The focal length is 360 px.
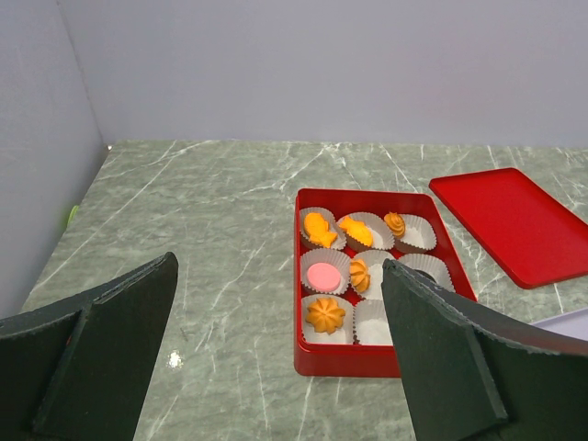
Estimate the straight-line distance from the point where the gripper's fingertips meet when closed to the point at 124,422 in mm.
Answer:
75

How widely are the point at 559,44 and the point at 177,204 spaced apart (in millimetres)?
732

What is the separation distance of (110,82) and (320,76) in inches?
14.94

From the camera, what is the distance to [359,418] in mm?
355

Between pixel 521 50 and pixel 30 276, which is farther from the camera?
pixel 521 50

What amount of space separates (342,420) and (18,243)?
17.32 inches

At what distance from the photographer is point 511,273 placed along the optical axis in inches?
19.65

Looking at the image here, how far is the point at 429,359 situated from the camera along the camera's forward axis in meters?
0.10

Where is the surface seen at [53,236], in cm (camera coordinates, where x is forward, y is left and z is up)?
(52.5, 35.3, -2.0)

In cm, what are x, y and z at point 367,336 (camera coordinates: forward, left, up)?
(41.6, -8.6, -13.2)

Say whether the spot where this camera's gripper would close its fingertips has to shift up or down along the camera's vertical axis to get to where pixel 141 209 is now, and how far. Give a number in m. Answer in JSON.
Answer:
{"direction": "up", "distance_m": 0.038}

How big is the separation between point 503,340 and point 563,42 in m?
0.81

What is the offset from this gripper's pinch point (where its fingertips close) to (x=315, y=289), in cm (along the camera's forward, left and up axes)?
(31.3, -3.5, -6.8)

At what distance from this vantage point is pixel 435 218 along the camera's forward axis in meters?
0.51

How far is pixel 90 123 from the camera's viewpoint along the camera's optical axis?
0.66 metres

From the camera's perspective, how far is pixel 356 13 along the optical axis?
59.3cm

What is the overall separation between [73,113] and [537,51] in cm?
82.9

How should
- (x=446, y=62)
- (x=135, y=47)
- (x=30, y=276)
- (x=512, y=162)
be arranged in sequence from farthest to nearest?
1. (x=512, y=162)
2. (x=446, y=62)
3. (x=135, y=47)
4. (x=30, y=276)

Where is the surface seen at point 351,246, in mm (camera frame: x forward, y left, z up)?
(513, -84, -34)

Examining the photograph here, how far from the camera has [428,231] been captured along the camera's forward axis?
0.52 meters

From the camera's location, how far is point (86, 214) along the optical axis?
54.6 cm

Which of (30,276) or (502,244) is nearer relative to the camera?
(30,276)

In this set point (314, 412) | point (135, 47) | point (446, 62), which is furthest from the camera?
point (446, 62)

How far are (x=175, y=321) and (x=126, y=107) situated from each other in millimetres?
453

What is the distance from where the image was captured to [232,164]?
66.3cm

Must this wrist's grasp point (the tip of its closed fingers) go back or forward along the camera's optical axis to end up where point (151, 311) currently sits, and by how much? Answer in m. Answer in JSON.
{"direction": "back", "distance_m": 0.026}
